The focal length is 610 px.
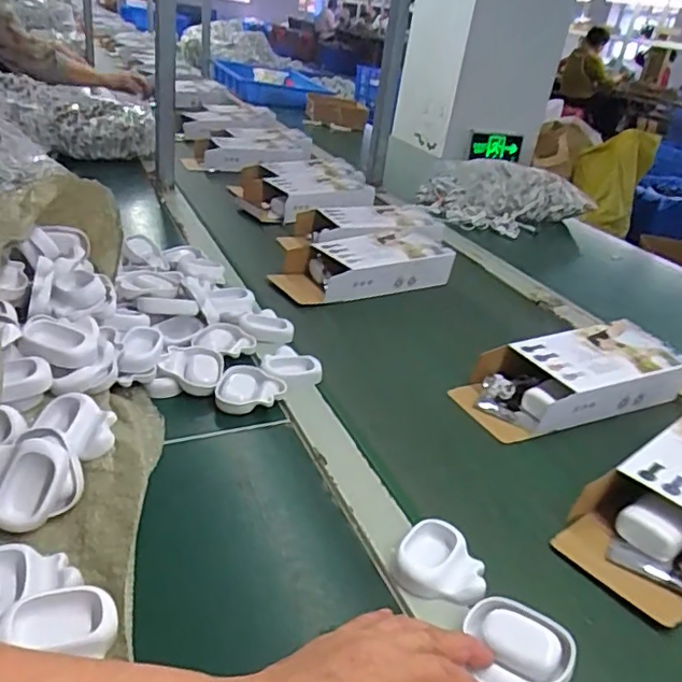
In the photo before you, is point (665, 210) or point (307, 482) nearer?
point (307, 482)

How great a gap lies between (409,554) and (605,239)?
928mm

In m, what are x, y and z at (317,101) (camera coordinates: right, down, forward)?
(-0.069, -0.712, 1.817)

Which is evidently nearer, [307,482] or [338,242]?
[307,482]

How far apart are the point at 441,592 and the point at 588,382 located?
0.897ft

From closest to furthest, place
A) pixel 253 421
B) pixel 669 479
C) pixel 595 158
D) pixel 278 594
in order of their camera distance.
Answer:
pixel 278 594 < pixel 669 479 < pixel 253 421 < pixel 595 158

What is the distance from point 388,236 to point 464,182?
343mm

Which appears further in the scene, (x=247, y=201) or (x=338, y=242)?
(x=247, y=201)

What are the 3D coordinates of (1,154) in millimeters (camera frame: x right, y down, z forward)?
(-515, -283, 926)

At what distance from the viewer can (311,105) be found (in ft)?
5.977

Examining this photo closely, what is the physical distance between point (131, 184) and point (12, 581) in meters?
0.838

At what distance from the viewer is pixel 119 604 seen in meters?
0.364

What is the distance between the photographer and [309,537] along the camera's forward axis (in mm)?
444

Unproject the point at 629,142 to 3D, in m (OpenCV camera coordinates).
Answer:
(1.115, -0.766, 2.358)

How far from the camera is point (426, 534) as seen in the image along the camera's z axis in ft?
1.441

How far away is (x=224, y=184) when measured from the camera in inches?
45.69

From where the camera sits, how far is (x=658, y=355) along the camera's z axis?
2.081 ft

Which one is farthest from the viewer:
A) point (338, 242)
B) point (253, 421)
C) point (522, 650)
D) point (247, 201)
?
point (247, 201)

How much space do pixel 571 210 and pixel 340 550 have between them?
37.11 inches

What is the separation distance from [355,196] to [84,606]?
820mm

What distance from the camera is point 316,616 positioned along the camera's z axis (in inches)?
15.19

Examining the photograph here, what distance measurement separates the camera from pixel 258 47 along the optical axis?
223.7 centimetres

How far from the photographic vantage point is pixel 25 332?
0.495 meters
